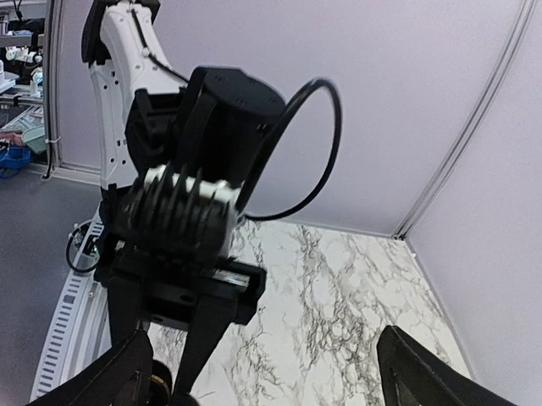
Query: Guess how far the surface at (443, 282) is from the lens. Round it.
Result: approximately 67 centimetres
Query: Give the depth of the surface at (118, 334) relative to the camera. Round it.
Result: approximately 13 centimetres
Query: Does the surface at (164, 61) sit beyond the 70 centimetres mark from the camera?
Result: nope
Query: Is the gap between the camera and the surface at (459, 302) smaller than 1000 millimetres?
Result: yep
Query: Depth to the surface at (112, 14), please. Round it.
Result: approximately 27 centimetres
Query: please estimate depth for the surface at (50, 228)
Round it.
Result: approximately 46 centimetres
